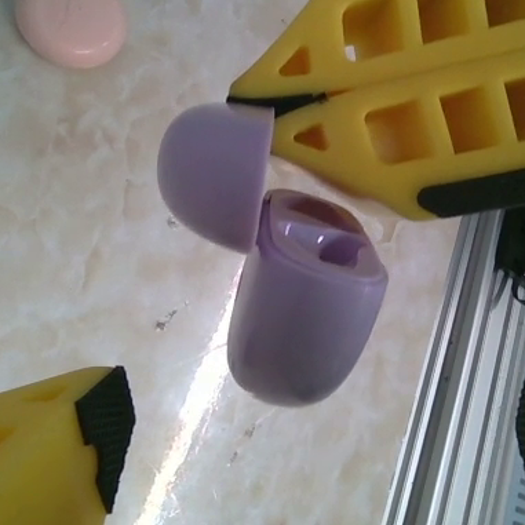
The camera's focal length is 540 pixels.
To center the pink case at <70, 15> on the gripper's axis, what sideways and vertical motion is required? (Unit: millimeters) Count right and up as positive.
-118, 39
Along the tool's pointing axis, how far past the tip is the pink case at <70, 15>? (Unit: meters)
0.191
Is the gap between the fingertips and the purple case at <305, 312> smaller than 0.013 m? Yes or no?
no
